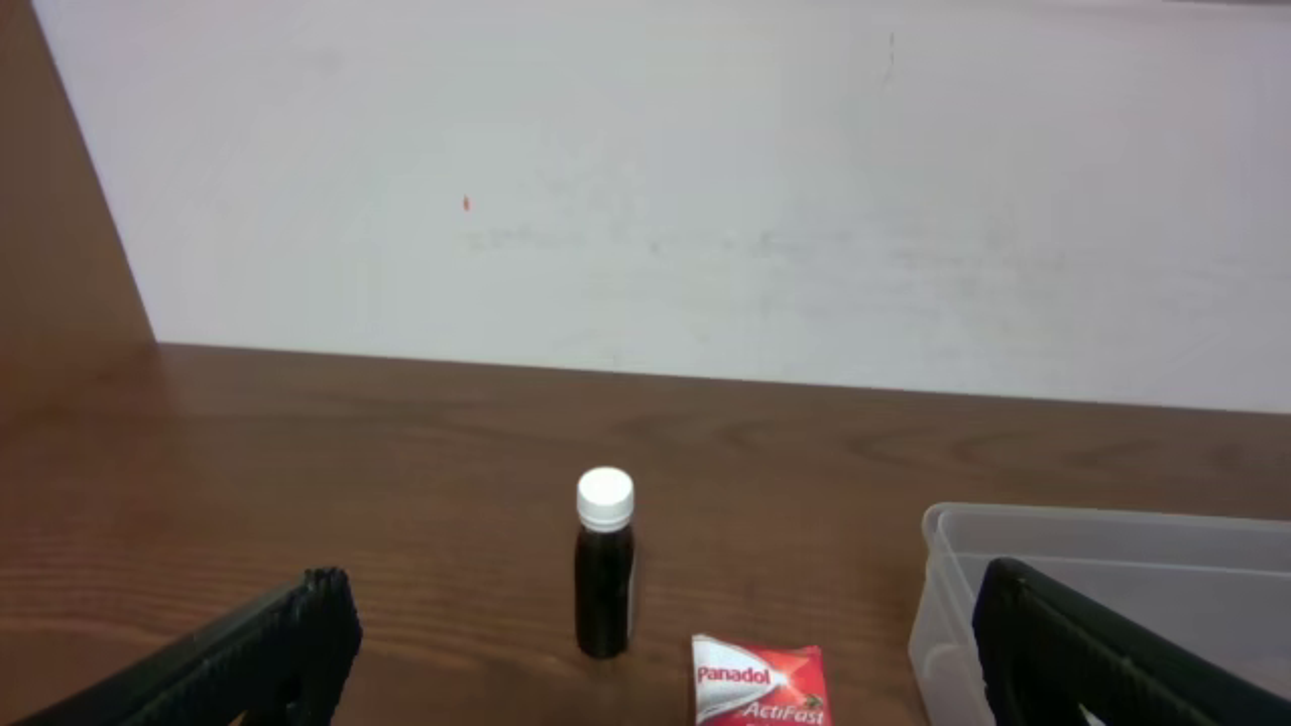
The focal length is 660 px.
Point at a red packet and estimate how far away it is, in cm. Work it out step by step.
Pixel: (759, 684)
Edge pixels: (694, 680), (824, 680)
Size in pixels = 824 - 694 = 130 px
Physical size: about 6.7 cm
Distance from the camera = focal length * physical size / size in pixels = 660 * 6.7 / 130 = 34.0 cm
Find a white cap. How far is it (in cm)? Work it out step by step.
Pixel: (608, 482)
Edge pixels: (605, 466), (605, 531)
Size in pixels = 531 - 466 = 65 px
Physical size: about 3.4 cm
Distance from the camera = focal length * physical size / size in pixels = 660 * 3.4 / 65 = 34.5 cm
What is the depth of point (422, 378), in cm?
65.1
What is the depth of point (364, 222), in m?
0.613
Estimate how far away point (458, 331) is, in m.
0.664
